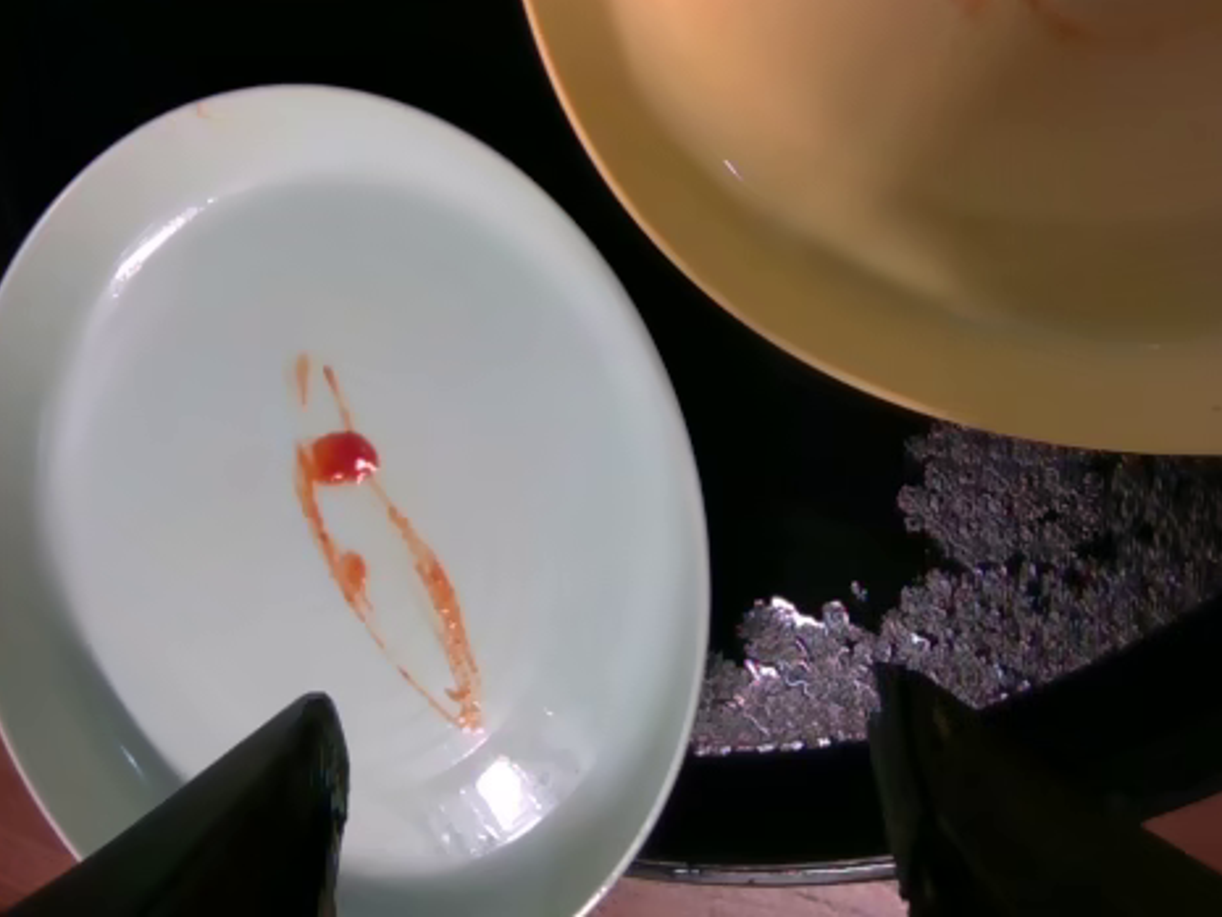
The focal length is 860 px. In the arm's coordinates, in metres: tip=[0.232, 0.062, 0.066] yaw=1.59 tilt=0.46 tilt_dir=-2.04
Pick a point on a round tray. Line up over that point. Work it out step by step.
Round tray: at (781, 508)
Where the gripper would land: (713, 595)
Error right in the picture ≈ 0.006 m
Error up in the picture ≈ 0.009 m
Picture right, in the arm's axes = (cos(yaw), sin(yaw)) = (cos(1.59), sin(1.59)) = (-0.019, 1.000)
Picture up, in the arm's axes = (-sin(yaw), cos(yaw)) = (-1.000, -0.019)
Move = error right * picture right + error up * picture up = 0.006 * (-0.019, 1.000) + 0.009 * (-1.000, -0.019) = (-0.009, 0.006) m
Goal = tip + move = (0.232, 0.062) + (-0.009, 0.006) = (0.223, 0.068) m
Distance to move = sqrt((-0.009)^2 + 0.006^2) = 0.011 m
Lined up before moving (within 0.02 m)? 0.011 < 0.02, so yes
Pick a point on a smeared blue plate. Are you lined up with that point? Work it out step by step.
Smeared blue plate: at (285, 445)
Where the gripper would land: (713, 595)
Error right in the picture ≈ -0.101 m
Error up in the picture ≈ 0.013 m
Picture right, in the arm's axes = (cos(yaw), sin(yaw)) = (cos(1.59), sin(1.59)) = (-0.019, 1.000)
Picture up, in the arm's axes = (-sin(yaw), cos(yaw)) = (-1.000, -0.019)
Move = error right * picture right + error up * picture up = -0.101 * (-0.019, 1.000) + 0.013 * (-1.000, -0.019) = (-0.011, -0.101) m
Goal = tip + move = (0.232, 0.062) + (-0.011, -0.101) = (0.221, -0.039) m
Distance to move = sqrt((-0.011)^2 + (-0.101)^2) = 0.102 m
Lined up (within 0.02 m)? 0.102 >= 0.02, so no
